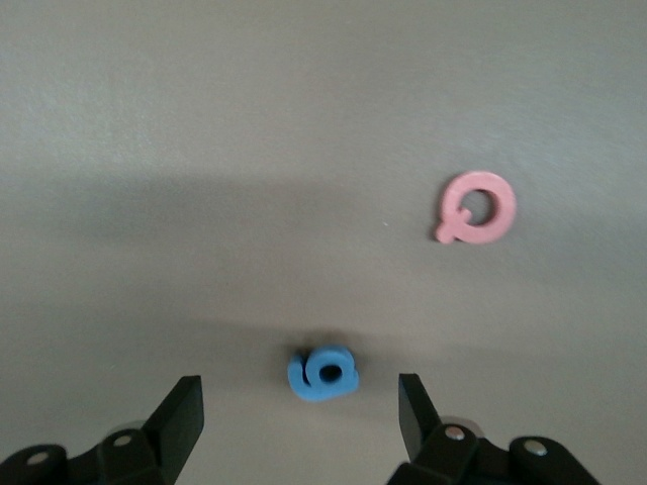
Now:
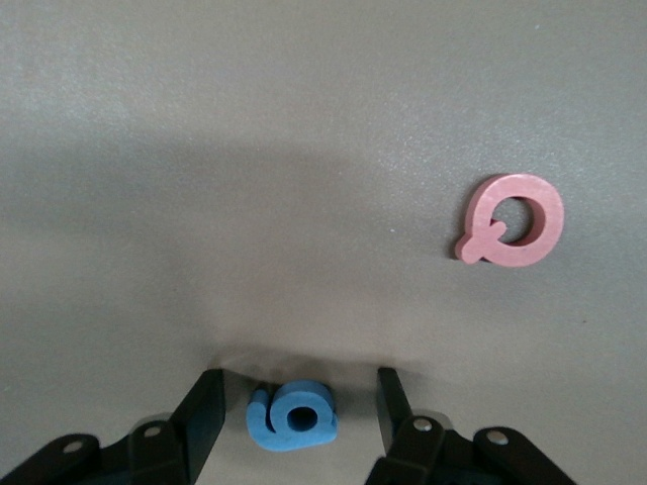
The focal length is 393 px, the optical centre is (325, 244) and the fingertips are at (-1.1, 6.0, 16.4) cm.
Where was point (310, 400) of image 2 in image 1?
[336, 359]
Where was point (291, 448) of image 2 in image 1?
[324, 397]
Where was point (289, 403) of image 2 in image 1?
[320, 363]
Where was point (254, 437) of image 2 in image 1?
[295, 390]
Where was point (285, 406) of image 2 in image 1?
[317, 365]
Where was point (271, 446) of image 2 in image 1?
[309, 396]
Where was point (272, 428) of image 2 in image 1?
[308, 383]
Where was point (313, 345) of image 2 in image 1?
[334, 317]
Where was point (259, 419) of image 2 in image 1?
[297, 376]
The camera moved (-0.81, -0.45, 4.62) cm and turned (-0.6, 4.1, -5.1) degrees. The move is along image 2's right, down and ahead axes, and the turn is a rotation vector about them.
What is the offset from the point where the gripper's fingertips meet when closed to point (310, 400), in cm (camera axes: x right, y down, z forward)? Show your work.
Match in image 1: (336, 359)
Lens distortion: small
Without the rotation = (336, 359) rotated by (0.6, -4.1, 5.1) degrees = (298, 354)
Parallax in y = 354 − 400 = -46 px
Pixels from centre = 354 − 244 = 110 px
Depth = (focal length × move down − pixels from centre × move ahead) / parallax = (393 × (-0.45) − 110 × 4.62) / (-46) = (-176.85 − 508.2) / (-46) = -685.05 / (-46) = 14.9 cm
Right of the camera = (x − centre x) × depth / focal length = (310 − 325) × 14.9 / 393 = -0.6 cm
Down from the camera = (y − centre y) × depth / focal length = (400 − 244) × 14.9 / 393 = 5.9 cm
From the fingertips = (right, down, depth) − fingertips = (-0.6, 5.9, 14.9) − (-1.1, 6.0, 16.4) = (0.5, -0.1, -1.5) cm
Is that point where the fingertips would close? yes
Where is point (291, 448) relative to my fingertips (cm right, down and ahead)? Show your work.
Match in image 1: (324, 397)
Lens distortion: small
Without the rotation = (324, 397) rotated by (0.6, -4.1, 5.1) degrees = (282, 391)
Parallax in y = 391 − 448 = -57 px
Pixels from centre = 391 − 244 = 147 px
Depth = (focal length × move down − pixels from centre × move ahead) / parallax = (393 × (-0.45) − 147 × 4.62) / (-57) = (-176.85 − 679.14) / (-57) = -855.99 / (-57) = 15.0 cm
Right of the camera = (x − centre x) × depth / focal length = (291 − 325) × 15.0 / 393 = -1.3 cm
Down from the camera = (y − centre y) × depth / focal length = (448 − 244) × 15.0 / 393 = 7.8 cm
From the fingertips = (right, down, depth) − fingertips = (-1.3, 7.8, 15.0) − (-1.1, 6.0, 16.4) = (-0.2, 1.8, -1.4) cm
Is that point where the fingertips would close? maybe
